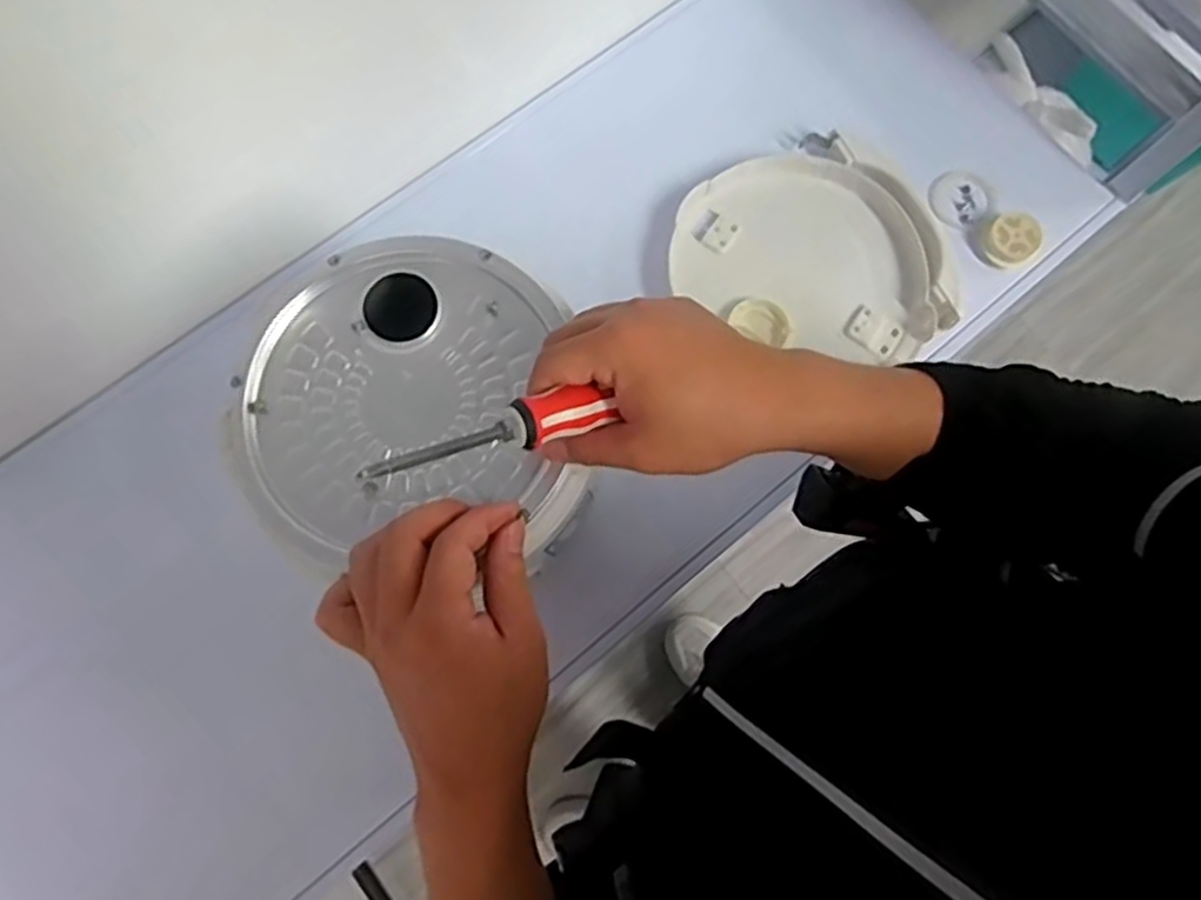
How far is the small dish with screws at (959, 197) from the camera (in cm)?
68.1
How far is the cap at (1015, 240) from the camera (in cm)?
65.9
